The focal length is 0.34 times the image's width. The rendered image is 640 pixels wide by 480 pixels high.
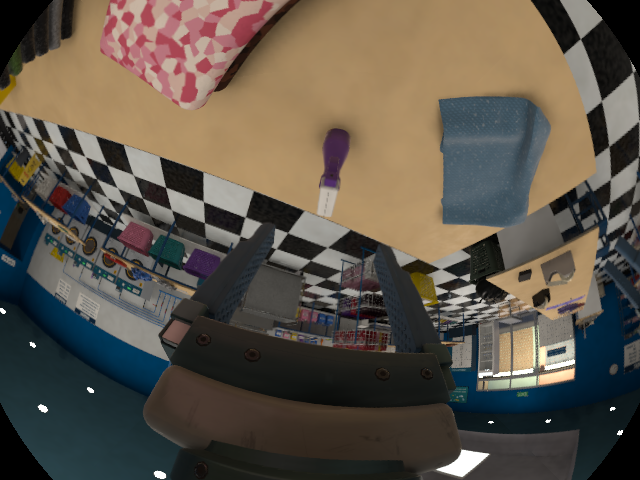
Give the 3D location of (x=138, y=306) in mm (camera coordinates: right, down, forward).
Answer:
(-4297, 1575, 3683)

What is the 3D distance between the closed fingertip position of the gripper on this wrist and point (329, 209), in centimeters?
15.7

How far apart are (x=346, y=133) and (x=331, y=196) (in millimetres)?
174

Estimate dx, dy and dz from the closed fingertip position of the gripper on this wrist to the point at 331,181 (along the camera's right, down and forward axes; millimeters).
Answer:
(10, -77, 98)

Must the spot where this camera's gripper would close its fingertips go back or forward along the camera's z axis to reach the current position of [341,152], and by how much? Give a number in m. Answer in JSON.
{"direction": "forward", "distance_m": 0.186}

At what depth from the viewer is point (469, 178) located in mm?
405

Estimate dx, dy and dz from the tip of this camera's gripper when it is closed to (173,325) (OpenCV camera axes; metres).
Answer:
(-0.056, 0.028, -0.108)

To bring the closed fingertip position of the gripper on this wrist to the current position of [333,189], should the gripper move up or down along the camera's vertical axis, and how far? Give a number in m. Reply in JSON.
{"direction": "up", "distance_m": 0.069}

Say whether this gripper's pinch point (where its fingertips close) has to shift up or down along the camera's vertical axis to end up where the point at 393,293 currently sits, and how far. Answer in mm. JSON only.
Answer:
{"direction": "down", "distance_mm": 27}

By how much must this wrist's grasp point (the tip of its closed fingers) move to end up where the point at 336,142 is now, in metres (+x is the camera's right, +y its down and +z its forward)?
(0.025, -0.176, 0.189)

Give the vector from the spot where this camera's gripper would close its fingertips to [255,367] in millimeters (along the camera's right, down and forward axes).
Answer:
(-21, 31, -120)

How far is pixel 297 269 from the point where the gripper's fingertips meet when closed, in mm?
3203

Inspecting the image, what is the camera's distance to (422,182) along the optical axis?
0.461m

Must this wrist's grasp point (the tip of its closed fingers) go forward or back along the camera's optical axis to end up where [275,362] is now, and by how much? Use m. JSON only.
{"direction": "back", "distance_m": 0.117}

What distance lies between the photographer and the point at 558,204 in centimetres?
111.5

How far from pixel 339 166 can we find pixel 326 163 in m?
0.023

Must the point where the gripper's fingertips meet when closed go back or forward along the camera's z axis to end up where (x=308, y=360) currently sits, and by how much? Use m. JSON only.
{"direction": "back", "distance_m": 0.115}

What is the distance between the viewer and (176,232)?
289.2 cm

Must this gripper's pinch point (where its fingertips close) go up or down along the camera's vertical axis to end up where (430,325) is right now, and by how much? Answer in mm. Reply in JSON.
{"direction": "down", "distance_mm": 37}
